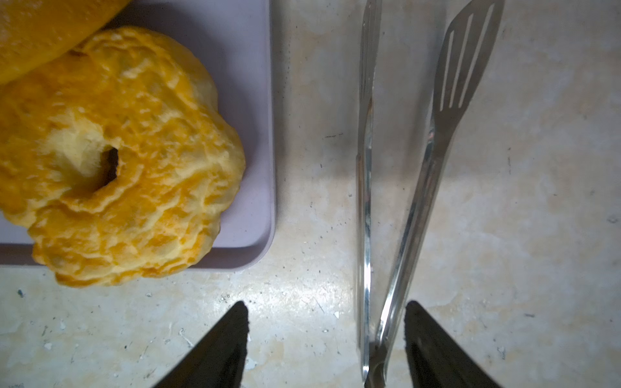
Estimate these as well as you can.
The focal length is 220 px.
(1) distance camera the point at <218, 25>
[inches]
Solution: 5.6 inches.
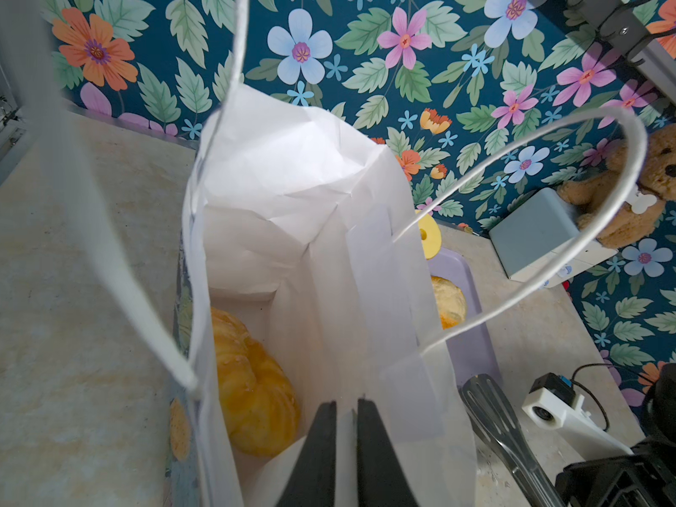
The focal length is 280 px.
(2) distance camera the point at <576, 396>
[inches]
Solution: 11.3 inches.
